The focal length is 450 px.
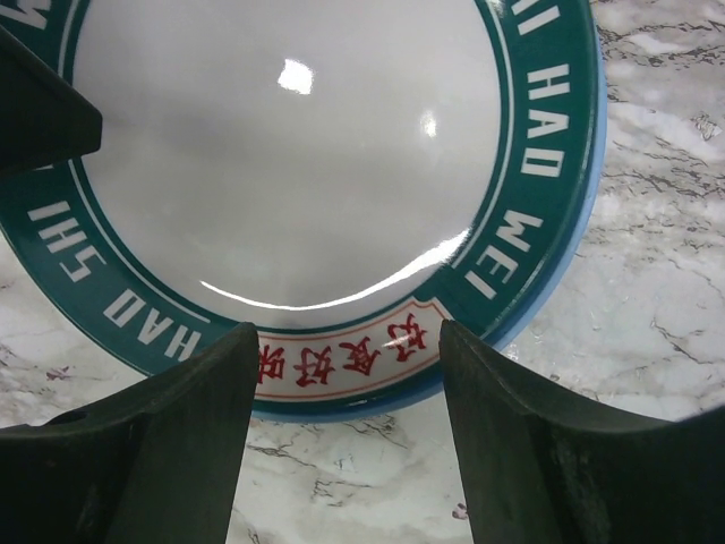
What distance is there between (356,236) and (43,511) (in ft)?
0.416

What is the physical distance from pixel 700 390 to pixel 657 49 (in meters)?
0.138

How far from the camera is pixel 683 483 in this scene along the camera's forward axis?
0.040 m

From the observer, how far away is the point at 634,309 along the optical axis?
0.600 ft

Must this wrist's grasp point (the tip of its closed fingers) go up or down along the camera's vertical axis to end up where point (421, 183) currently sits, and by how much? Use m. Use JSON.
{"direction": "up", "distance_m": 0.053}

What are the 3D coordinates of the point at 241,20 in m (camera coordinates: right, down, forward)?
(-0.045, -0.093, 0.161)

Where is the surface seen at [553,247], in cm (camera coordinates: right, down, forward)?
(5.9, -0.9, 14.0)

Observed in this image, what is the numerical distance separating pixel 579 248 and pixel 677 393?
75 mm

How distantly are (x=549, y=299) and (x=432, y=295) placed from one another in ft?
0.195

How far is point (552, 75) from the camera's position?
14.0 centimetres

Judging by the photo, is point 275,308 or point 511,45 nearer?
point 511,45

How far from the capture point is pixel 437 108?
0.525 feet

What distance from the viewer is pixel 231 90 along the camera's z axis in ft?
0.536

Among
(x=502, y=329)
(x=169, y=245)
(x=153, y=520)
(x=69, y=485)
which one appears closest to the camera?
(x=69, y=485)

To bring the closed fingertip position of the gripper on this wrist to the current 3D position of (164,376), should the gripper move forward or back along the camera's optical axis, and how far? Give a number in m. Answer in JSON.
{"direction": "back", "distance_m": 0.051}

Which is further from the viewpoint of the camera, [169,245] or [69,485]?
[169,245]

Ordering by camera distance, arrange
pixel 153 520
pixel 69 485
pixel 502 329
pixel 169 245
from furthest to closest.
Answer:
pixel 169 245 → pixel 502 329 → pixel 153 520 → pixel 69 485

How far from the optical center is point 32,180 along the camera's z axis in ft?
0.490

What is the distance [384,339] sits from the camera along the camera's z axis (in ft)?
0.527

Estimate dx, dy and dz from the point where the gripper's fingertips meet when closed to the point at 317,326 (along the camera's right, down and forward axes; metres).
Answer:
(-0.012, 0.000, 0.018)

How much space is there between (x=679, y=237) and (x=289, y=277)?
0.156m

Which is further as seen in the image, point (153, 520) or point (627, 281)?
point (627, 281)

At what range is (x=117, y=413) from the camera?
0.078 meters

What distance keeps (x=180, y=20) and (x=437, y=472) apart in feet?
0.700

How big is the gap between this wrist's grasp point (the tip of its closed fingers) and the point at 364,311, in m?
0.019

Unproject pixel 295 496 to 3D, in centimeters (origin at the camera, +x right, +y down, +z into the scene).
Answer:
(-3.5, 11.0, 21.8)

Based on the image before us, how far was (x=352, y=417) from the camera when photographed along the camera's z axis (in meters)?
0.158
